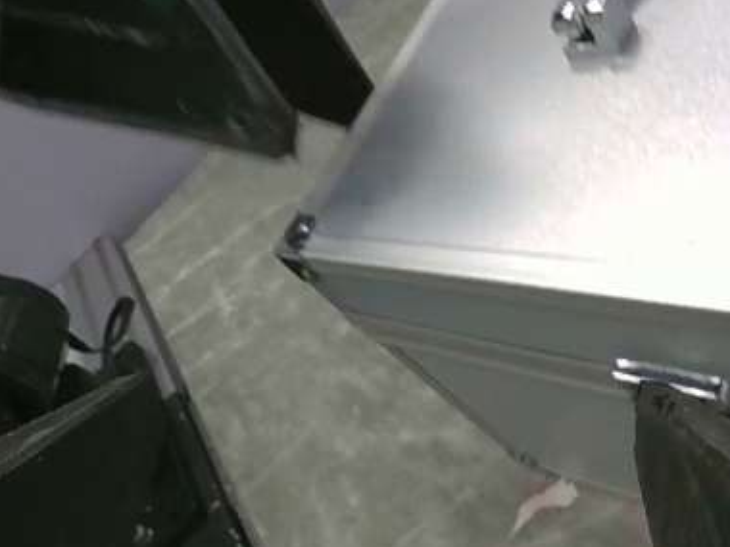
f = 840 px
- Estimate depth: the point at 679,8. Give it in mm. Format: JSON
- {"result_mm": 207}
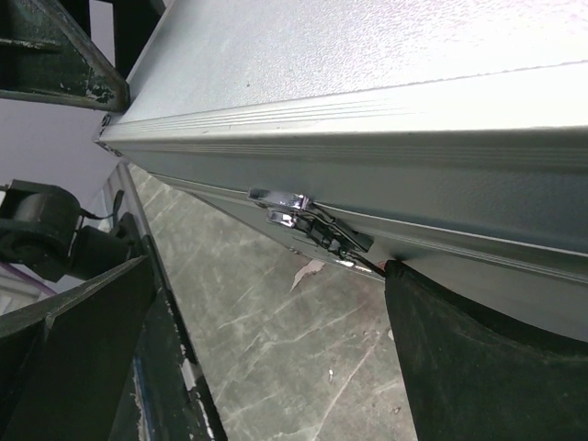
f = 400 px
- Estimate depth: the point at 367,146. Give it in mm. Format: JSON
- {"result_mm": 91}
